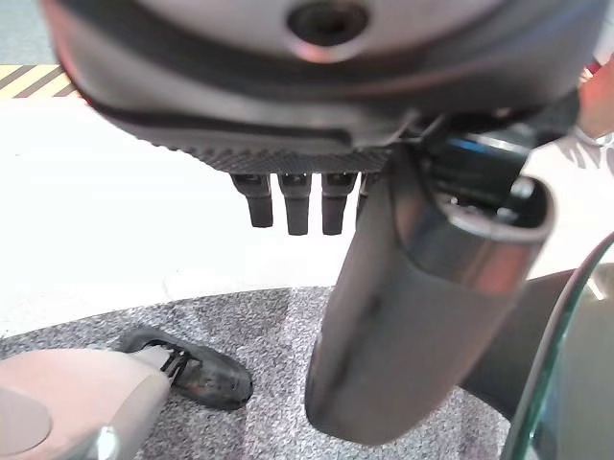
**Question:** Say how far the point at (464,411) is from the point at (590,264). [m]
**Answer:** Around 0.425 m, point to point.

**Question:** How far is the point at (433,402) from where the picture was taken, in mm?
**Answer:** 81 mm from the camera.

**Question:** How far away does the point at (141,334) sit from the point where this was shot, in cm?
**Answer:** 41.5 cm or so.

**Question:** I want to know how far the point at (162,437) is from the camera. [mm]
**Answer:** The depth is 403 mm.

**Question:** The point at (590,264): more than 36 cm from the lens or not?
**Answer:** No.

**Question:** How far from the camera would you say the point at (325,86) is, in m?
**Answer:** Looks like 0.054 m.

